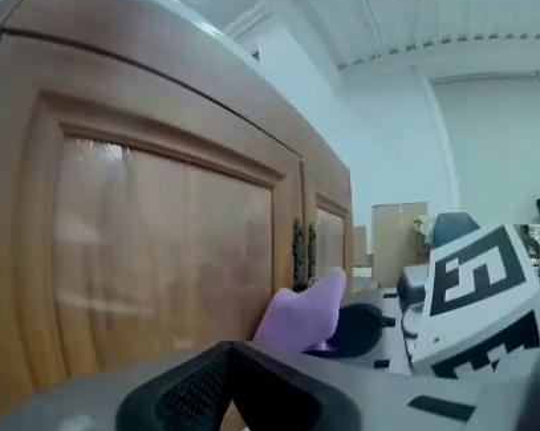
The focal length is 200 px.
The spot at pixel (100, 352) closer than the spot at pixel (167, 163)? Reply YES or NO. YES.
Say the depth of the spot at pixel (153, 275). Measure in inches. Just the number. 3.6
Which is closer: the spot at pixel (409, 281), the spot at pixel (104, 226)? spot at pixel (104, 226)
